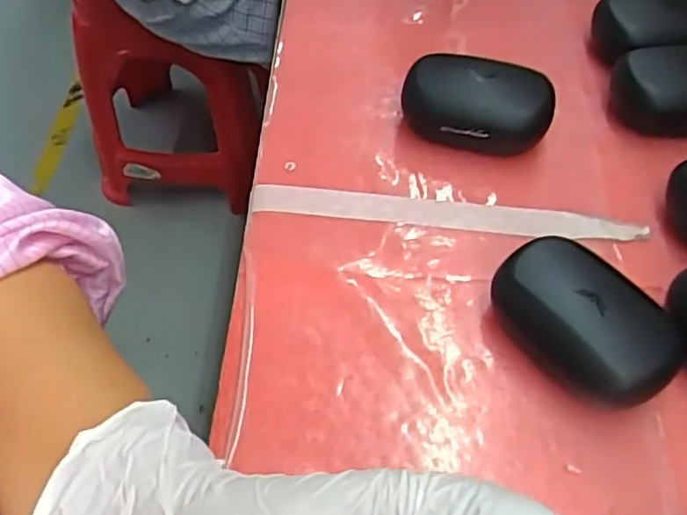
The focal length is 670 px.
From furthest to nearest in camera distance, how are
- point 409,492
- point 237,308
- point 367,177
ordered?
point 367,177 > point 237,308 > point 409,492

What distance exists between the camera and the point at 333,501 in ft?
0.552

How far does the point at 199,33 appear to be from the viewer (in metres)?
0.976

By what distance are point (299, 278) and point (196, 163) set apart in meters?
0.974

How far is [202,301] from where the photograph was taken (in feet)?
3.917

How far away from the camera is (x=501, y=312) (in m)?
0.321

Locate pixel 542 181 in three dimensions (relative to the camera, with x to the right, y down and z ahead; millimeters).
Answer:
(116, -44, 392)

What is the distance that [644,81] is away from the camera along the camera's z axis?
0.398m

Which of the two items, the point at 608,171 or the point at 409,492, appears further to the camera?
the point at 608,171

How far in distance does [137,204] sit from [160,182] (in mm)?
83

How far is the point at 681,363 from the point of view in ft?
0.962

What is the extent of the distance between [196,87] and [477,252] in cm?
137.9

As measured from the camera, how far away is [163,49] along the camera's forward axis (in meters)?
1.056

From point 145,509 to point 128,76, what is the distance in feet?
4.593

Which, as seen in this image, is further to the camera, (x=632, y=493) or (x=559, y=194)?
(x=559, y=194)

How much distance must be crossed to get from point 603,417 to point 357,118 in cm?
22.4

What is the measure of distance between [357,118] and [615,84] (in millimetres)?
162

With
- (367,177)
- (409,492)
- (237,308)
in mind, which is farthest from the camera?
(367,177)

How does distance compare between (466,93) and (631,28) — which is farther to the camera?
(631,28)

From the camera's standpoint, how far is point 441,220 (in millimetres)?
367

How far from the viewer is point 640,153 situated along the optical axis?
39.4cm

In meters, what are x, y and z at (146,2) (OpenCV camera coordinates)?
(-0.279, -0.361, 0.948)

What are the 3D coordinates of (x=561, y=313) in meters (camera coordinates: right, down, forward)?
(0.095, 0.024, 0.292)
